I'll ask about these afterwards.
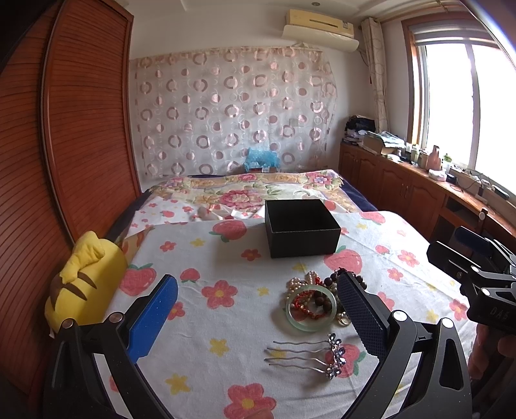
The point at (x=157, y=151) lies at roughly 2.0 m from the camera.
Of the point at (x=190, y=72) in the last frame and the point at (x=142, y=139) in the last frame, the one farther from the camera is the point at (x=142, y=139) in the last frame.
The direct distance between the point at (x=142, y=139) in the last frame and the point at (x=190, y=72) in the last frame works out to 0.9 m.
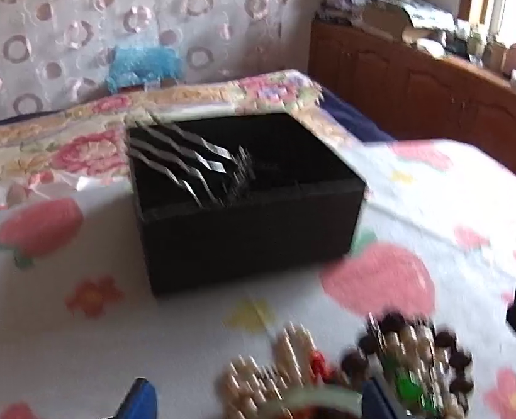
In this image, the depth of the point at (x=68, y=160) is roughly 1.0 m.
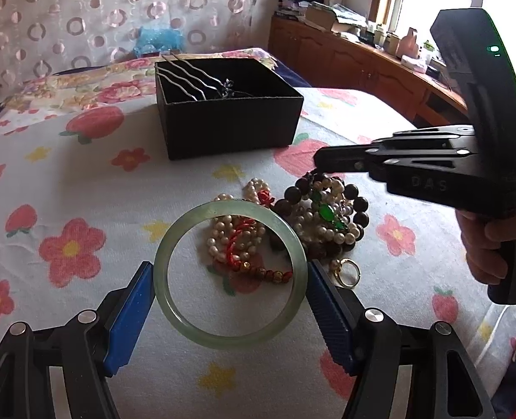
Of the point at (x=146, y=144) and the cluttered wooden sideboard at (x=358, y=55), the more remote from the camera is the cluttered wooden sideboard at (x=358, y=55).
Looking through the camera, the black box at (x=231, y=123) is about 0.2 m away.
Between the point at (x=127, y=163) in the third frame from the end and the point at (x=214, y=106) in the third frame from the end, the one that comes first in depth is the point at (x=127, y=163) in the third frame from the end.
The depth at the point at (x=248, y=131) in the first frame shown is 2.0 m.
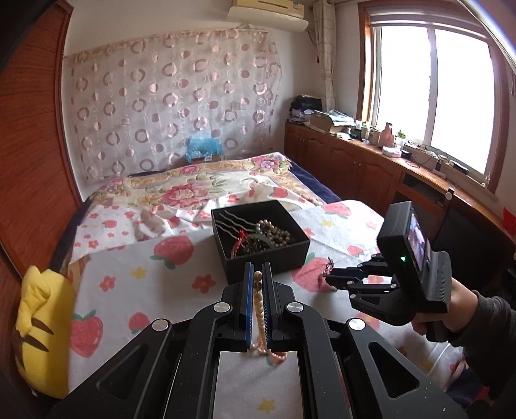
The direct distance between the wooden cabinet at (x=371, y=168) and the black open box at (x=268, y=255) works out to 1.4 m.
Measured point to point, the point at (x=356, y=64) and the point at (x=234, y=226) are 2.2 m apart.
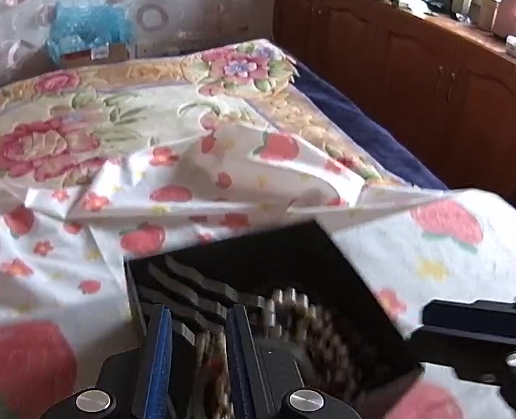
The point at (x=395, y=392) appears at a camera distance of 0.2 m.
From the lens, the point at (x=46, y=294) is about 0.5 m away.
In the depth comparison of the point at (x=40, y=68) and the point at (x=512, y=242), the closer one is the point at (x=512, y=242).
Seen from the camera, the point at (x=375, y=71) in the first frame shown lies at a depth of 1.4 m.
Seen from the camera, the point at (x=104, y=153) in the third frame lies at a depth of 0.2 m.
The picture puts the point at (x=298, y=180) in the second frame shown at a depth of 0.3 m.
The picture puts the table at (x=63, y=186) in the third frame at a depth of 0.2 m.
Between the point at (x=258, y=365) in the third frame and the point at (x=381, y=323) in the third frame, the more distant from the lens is the point at (x=258, y=365) in the third frame.
